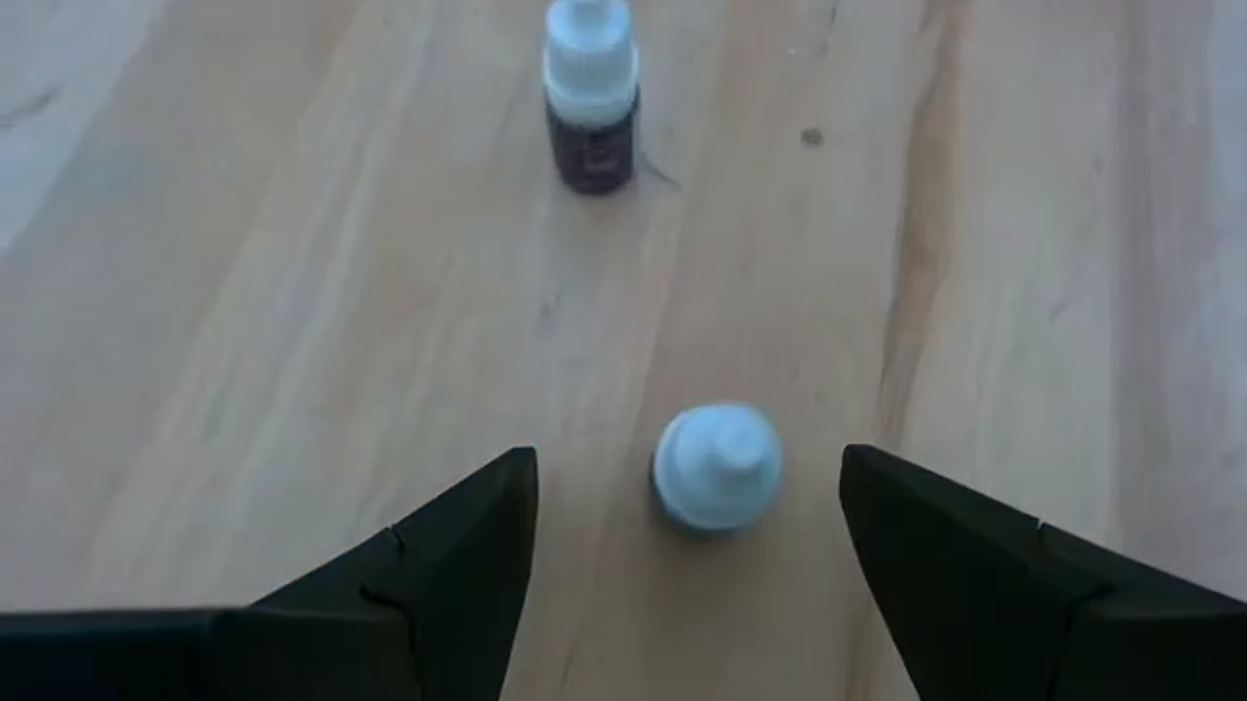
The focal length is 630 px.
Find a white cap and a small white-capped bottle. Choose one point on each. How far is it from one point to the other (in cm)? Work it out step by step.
White cap: pixel (716, 456), depth ≈ 8.4 cm
Small white-capped bottle: pixel (591, 65), depth ≈ 10.8 cm
Difference in the image plane ≈ 6.6 cm
Depth difference = 10.8 - 8.4 = 2.4 cm
Total distance = √(difference in the image plane² + depth difference²) = √(6.6² + 2.4²) = 7.0 cm
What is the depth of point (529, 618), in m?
0.12
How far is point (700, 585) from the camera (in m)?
0.12
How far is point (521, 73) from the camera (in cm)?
15.4
